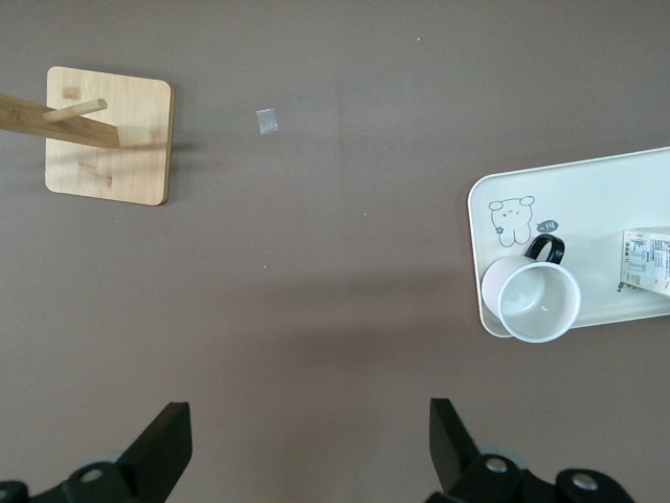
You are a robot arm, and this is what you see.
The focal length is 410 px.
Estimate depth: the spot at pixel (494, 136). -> 20.4 inches
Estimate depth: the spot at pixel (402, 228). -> 21.2 inches
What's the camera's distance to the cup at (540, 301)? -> 21.6 inches
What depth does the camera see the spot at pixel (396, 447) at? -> 23.0 inches
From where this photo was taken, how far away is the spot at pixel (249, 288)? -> 22.0 inches
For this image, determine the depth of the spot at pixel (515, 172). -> 20.5 inches
